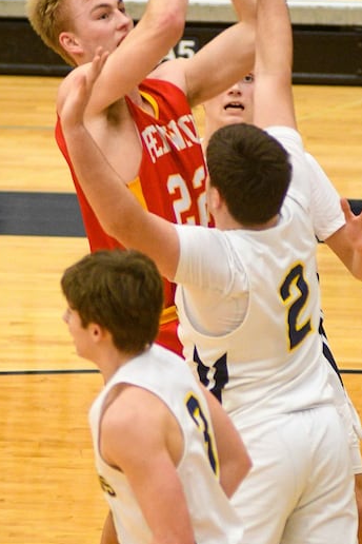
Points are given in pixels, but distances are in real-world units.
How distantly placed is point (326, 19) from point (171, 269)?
1250 centimetres

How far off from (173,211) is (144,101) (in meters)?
0.30

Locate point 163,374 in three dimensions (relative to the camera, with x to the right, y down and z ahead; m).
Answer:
(-0.03, 0.17, 4.48)

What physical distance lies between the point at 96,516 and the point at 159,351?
3.03 metres

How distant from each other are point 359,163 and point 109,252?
32.0ft

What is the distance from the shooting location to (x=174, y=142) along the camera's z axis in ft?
21.0

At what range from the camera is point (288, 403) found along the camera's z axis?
5.20 m

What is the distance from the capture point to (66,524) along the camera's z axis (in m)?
7.47

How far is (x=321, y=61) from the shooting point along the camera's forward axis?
17.6 meters

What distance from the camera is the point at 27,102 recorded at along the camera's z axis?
16707 mm

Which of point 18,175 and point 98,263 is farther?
point 18,175

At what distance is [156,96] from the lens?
21.3 ft

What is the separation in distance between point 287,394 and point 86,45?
1.43 meters

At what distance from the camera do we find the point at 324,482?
519 centimetres

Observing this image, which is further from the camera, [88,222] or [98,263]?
[88,222]

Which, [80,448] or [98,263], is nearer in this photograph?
[98,263]

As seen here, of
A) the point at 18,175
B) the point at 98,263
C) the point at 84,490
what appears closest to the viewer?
the point at 98,263

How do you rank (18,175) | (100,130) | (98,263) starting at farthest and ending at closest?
(18,175), (100,130), (98,263)

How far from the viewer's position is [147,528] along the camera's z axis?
446 cm

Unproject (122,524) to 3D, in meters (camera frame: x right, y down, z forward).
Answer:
(-0.10, 0.42, 4.59)

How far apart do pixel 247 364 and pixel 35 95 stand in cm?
1199

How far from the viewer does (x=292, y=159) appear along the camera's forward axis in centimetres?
549

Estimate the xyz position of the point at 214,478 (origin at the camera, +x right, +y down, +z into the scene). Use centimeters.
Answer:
(6, 34, 453)
